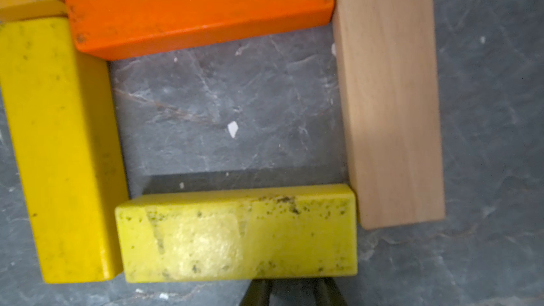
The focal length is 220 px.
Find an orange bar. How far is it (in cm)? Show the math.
Location: (143, 7)
Endpoints: (67, 10), (332, 10)
Apparent size = 332 - 67 = 265 px
Actual size ≈ 9.1 cm
Depth = focal length × actual size / apparent size = 220 × 9.1 / 265 = 7.6 cm
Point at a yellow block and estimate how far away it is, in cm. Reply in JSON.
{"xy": [55, 84], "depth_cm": 7.8}
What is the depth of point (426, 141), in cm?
7.4
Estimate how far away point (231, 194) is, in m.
0.084
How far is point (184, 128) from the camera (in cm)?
9.1
